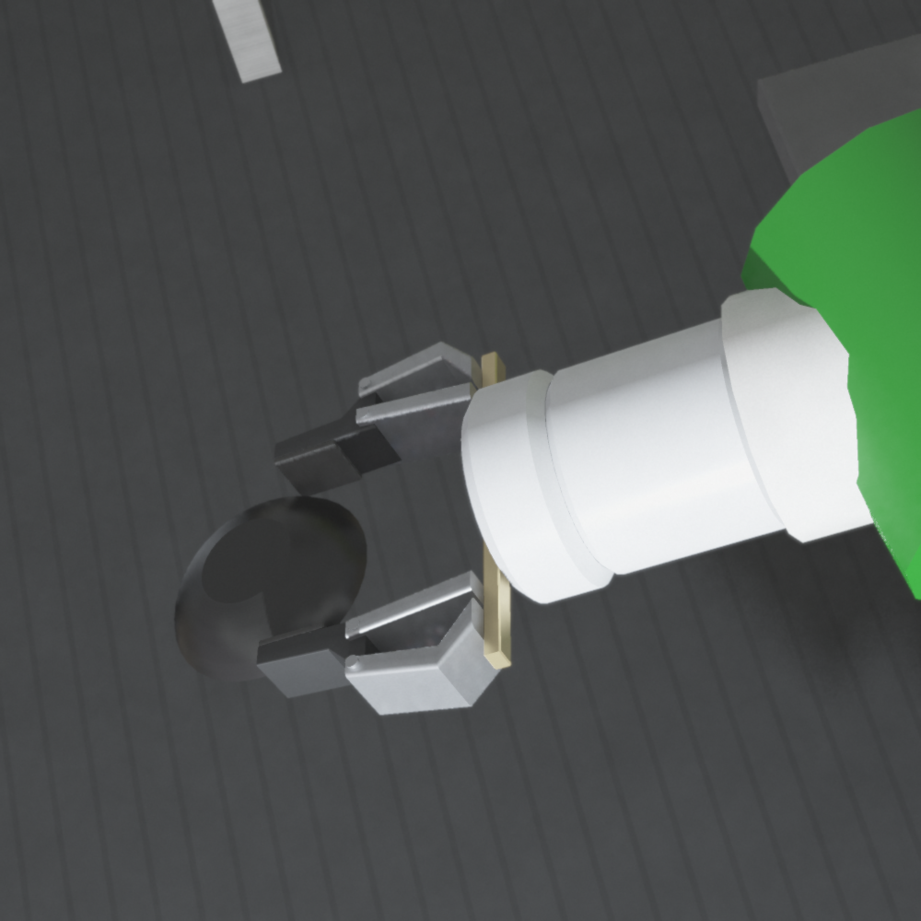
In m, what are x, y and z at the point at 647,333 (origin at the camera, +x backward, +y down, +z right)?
(-1.897, -0.123, 0.181)

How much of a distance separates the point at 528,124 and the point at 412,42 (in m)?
0.175

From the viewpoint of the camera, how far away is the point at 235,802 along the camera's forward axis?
1726 millimetres

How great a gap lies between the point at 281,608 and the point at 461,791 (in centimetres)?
105.3

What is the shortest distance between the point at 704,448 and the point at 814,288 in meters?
0.060

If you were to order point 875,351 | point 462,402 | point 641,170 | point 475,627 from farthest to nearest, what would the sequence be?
point 641,170 > point 462,402 > point 475,627 > point 875,351

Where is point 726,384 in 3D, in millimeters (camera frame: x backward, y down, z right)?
(-609, -24, 83)

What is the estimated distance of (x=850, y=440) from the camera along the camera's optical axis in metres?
0.593

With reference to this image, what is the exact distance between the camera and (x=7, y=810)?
1.752 metres

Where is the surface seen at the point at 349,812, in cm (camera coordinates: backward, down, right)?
(-170.7, 30.7, -9.7)

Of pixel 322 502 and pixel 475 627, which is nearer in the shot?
pixel 475 627

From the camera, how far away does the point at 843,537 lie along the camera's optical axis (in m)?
1.767

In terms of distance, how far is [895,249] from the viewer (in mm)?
582

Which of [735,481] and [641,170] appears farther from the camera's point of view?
[641,170]

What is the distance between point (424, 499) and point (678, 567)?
0.249 m

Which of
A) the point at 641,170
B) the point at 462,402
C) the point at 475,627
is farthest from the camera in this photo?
the point at 641,170

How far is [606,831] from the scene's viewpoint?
1.668 meters

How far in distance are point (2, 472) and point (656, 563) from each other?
137.6cm

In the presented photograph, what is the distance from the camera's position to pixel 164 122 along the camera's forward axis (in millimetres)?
2107

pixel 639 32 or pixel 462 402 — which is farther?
pixel 639 32

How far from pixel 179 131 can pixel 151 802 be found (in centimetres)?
74.9

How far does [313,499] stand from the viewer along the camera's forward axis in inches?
28.12

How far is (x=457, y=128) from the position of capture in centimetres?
204.8
